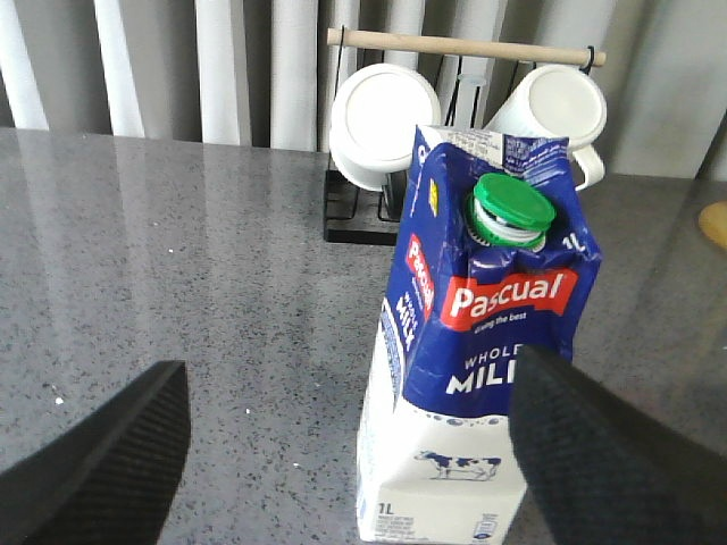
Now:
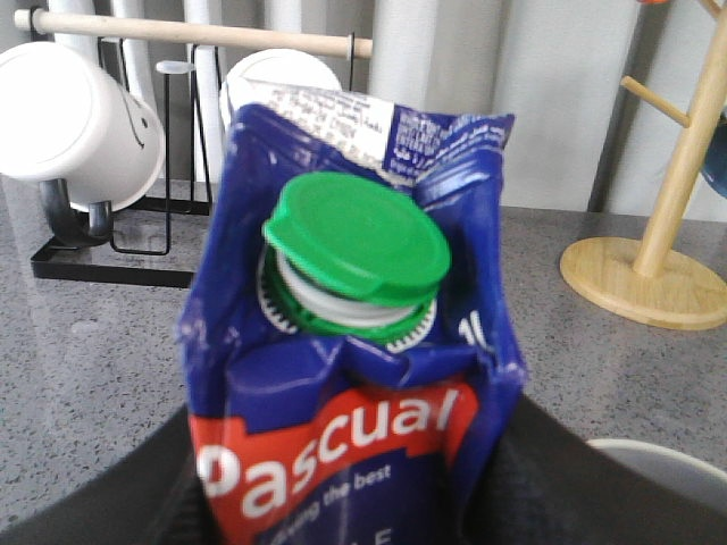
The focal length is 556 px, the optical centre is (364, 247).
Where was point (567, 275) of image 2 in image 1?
[711, 232]
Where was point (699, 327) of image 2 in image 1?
out of view
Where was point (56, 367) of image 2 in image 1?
hidden
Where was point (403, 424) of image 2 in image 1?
moved
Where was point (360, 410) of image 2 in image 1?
moved
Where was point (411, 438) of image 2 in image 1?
moved
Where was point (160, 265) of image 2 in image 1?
hidden
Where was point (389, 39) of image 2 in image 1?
[560, 37]
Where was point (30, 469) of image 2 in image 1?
hidden
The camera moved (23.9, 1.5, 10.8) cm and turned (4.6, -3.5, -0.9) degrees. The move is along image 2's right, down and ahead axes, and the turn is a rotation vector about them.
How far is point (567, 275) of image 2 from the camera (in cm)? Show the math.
Same point in image 1: (711, 232)
Lens distortion: small
With the camera's turn undone = (711, 232) rotated by (-4.6, 3.5, 0.9) degrees = (761, 283)
Shift in x = 761 - 567 = 194 px
Pixels from centre = 761 - 364 = 397 px
Depth = (focal length * move right - pixels from centre * move ahead) / shift = (556 * 23.9 - 397 * 10.8) / 194 = (13288.4 - 4287.6) / 194 = 9000.8 / 194 = 46.4 cm
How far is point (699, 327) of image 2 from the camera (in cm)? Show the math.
Same point in image 1: out of view, so can't triangulate
Estimated depth ≈ 42.2 cm
